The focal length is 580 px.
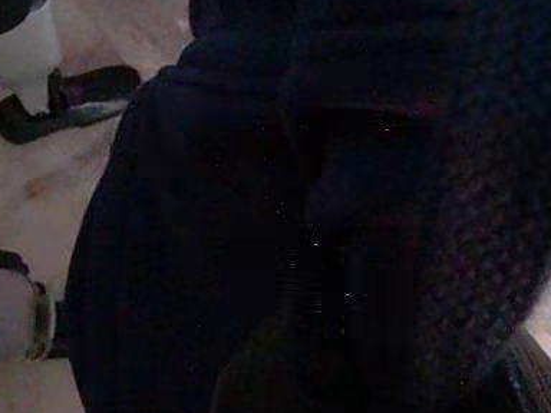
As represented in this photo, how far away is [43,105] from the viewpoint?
730 mm

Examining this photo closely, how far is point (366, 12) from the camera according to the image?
67 millimetres

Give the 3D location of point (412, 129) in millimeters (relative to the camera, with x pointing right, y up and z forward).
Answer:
(15, 8, 60)

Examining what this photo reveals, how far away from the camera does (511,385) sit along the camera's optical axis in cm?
6.1

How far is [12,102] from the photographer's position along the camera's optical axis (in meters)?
0.743

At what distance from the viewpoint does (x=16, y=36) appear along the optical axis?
49.3 centimetres

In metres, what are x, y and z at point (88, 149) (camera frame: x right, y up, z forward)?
(-0.248, 0.076, 0.785)

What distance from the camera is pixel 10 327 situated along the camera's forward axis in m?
0.434

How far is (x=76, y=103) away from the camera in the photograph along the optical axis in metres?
0.752

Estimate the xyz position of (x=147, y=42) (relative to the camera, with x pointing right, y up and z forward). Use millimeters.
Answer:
(-179, 231, 818)

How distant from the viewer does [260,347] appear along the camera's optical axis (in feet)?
0.229

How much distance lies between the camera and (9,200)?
0.766m
